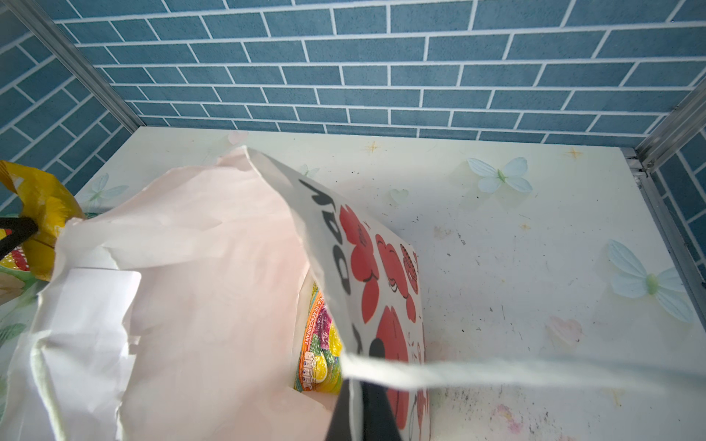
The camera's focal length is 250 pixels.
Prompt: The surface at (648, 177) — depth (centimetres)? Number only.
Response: 45.1

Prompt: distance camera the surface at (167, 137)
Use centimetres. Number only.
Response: 63.7

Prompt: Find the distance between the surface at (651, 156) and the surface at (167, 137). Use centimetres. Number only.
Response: 104.7

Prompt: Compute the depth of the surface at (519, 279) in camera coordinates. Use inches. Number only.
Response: 14.0

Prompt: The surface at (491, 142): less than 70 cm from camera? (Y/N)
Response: Y

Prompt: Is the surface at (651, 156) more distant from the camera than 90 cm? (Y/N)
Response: N

